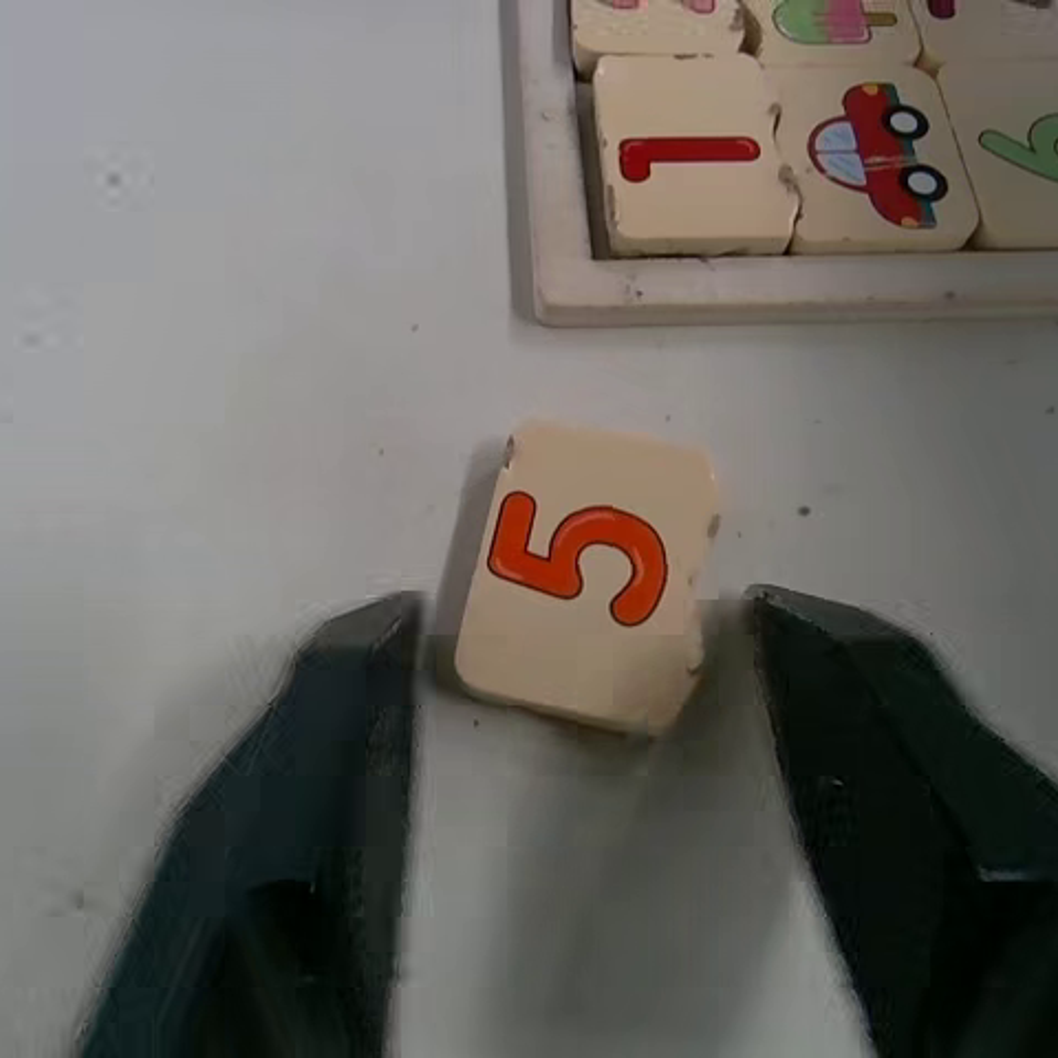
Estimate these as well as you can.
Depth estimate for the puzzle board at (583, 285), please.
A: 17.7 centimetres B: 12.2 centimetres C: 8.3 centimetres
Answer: B
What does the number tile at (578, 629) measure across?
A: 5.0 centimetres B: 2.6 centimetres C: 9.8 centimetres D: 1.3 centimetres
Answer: B
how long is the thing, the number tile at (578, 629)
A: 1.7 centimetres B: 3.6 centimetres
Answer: B
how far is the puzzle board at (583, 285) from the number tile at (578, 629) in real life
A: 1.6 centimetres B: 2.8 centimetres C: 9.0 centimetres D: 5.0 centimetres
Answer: D
